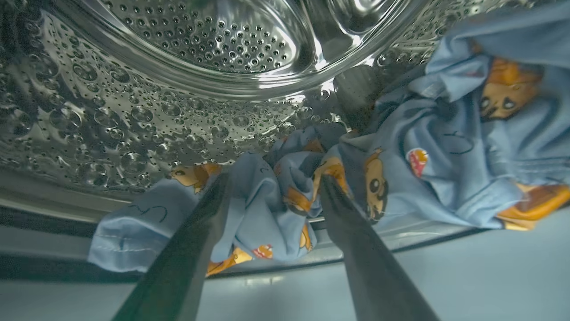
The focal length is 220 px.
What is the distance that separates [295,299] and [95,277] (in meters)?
0.124

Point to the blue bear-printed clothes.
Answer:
(445, 147)

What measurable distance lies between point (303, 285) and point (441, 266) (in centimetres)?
9.1

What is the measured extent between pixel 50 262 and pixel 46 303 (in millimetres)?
19

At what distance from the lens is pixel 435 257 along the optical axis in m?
0.135

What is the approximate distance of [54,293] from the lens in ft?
0.330

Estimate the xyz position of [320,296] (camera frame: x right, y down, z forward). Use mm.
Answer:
(27, 99, 153)

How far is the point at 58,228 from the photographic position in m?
0.113

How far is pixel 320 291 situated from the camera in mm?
154

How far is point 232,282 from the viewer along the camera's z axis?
0.514 feet

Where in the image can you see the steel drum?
[200,40]

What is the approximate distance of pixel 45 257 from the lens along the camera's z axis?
0.102m

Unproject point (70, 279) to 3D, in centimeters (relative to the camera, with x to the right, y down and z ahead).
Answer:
(-11.1, 6.4, 10.8)

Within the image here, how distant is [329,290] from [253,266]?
5.8 centimetres

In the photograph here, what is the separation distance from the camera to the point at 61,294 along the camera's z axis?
0.103m

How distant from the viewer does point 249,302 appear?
0.152 m
